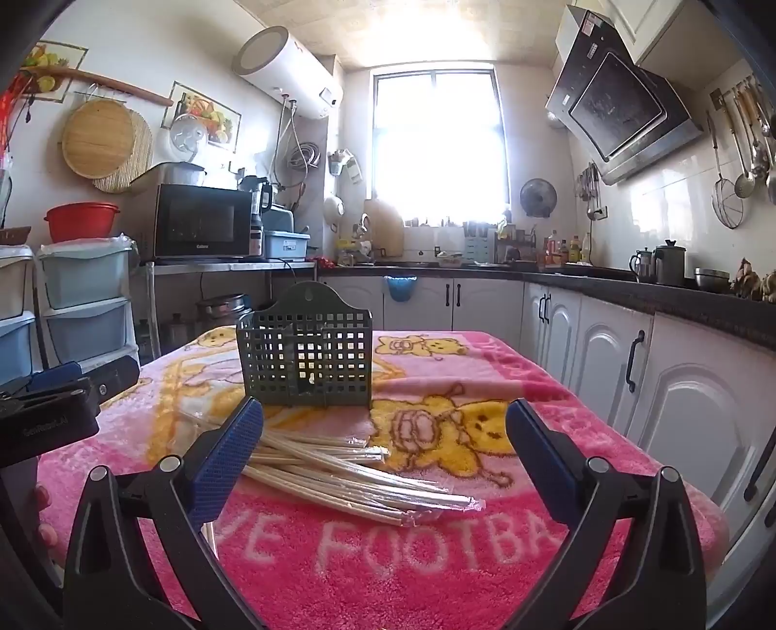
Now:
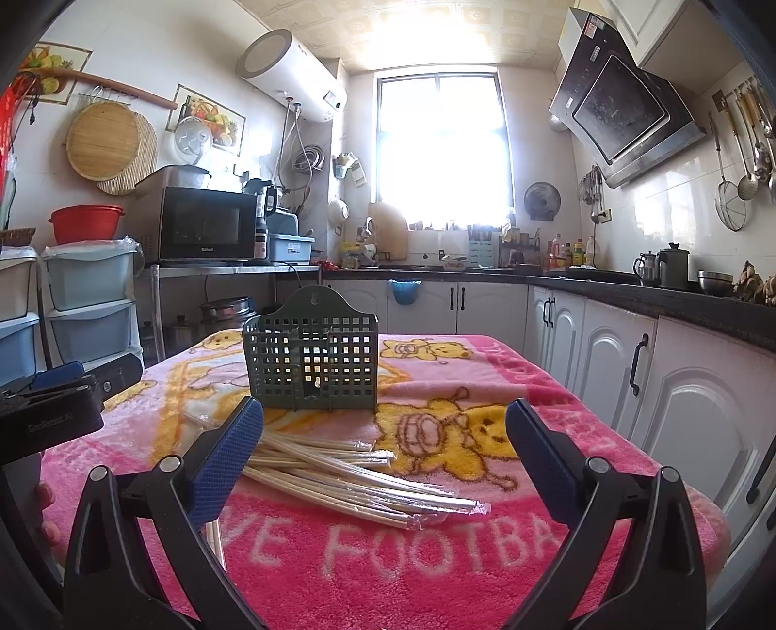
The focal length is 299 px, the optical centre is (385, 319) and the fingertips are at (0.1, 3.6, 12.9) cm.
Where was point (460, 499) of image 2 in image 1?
[455, 496]
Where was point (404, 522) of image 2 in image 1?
[398, 519]
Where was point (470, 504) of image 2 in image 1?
[465, 500]
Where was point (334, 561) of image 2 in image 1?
[328, 558]
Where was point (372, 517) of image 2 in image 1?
[365, 514]
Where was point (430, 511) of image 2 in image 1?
[424, 507]
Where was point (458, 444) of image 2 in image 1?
[453, 440]
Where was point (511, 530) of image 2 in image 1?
[506, 527]
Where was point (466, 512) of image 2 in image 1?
[461, 509]
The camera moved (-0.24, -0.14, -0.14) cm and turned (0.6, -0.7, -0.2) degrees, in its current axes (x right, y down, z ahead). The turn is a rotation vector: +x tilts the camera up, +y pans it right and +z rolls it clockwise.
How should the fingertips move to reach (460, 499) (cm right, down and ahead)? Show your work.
In image 1: (455, 496)
Lens distortion: too large to triangulate
Estimated depth ≈ 19.7 cm
Right of the camera ≈ 5.9 cm
Down from the camera ≈ 14.2 cm
From the fingertips = (right, down, depth) - fingertips = (5.9, 14.2, 19.7) - (0.1, 3.6, 12.9) = (5.8, 10.6, 6.8) cm
Between the fingers? no
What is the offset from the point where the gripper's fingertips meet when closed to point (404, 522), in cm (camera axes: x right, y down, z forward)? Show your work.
In image 1: (398, 519)
Lens distortion: too large to triangulate
Estimated depth ≈ 18.3 cm
Right of the camera ≈ 1.4 cm
Down from the camera ≈ 15.1 cm
From the fingertips = (right, down, depth) - fingertips = (1.4, 15.1, 18.3) - (0.1, 3.6, 12.9) = (1.3, 11.5, 5.4) cm
Between the fingers? no
